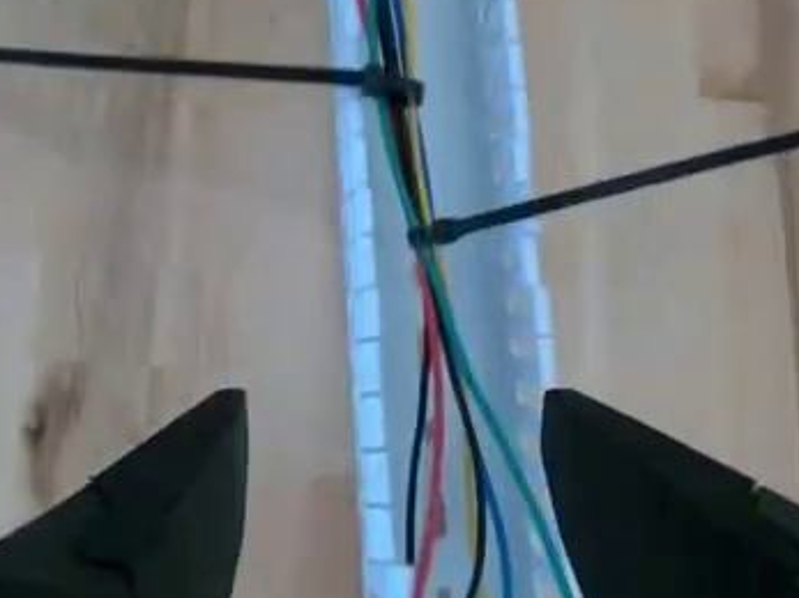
What left/right and up/down correction puts the white slotted plastic duct at (468, 42) dead ahead of the jaws?
1. left by 31 millimetres / down by 50 millimetres
2. right by 31 millimetres / up by 50 millimetres
3. left by 31 millimetres / up by 50 millimetres
4. right by 31 millimetres / down by 50 millimetres
-> 2
Along the approach vector, what's the offset from the TCP to the white slotted plastic duct at (468, 42)?
1. 492 millimetres
2. 283 millimetres
3. 163 millimetres
4. 94 millimetres
-> 3
